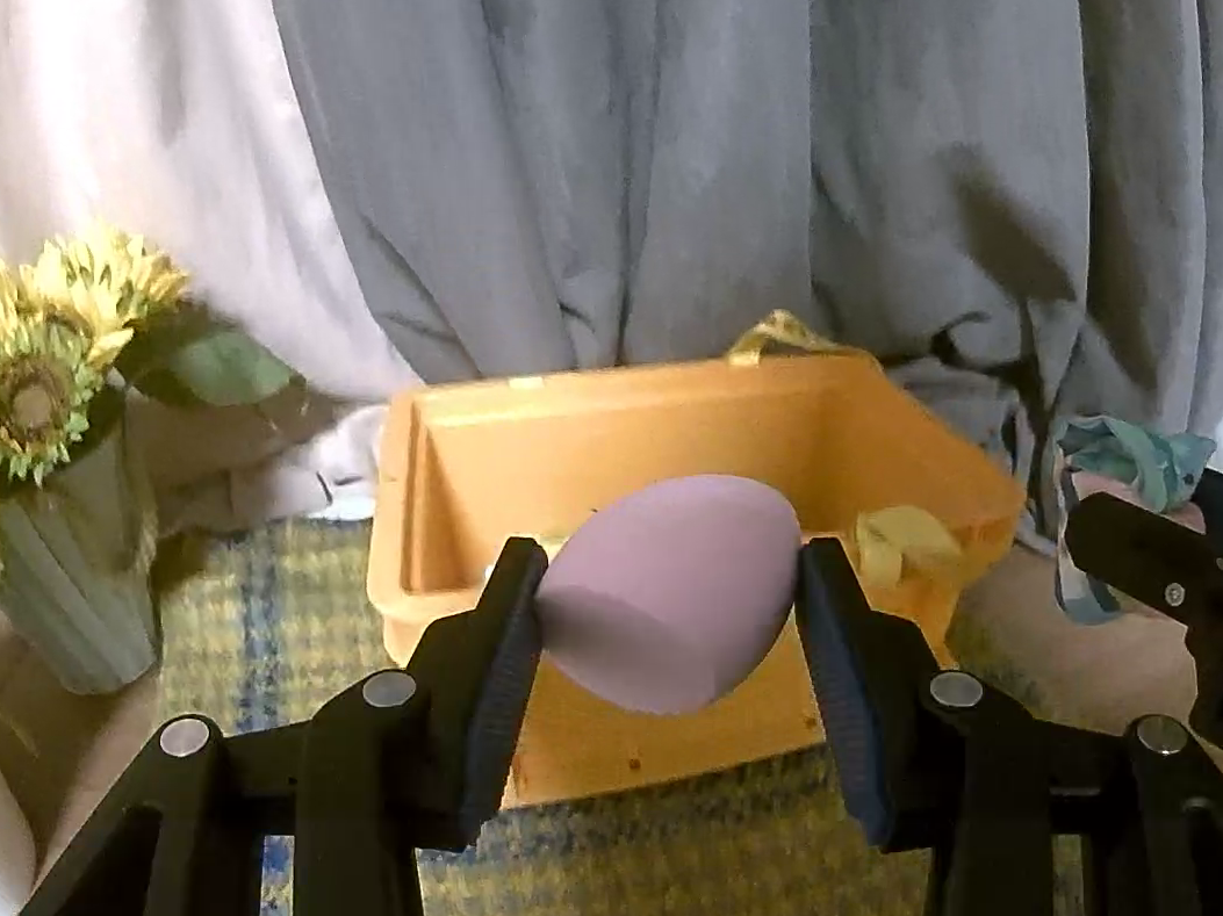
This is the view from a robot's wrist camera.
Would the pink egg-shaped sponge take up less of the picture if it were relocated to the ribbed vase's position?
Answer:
yes
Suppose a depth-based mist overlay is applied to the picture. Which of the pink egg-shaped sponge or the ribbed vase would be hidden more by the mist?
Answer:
the ribbed vase
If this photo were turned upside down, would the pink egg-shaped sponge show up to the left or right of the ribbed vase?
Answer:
left
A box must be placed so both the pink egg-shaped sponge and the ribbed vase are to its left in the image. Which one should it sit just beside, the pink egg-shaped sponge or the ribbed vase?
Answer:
the pink egg-shaped sponge
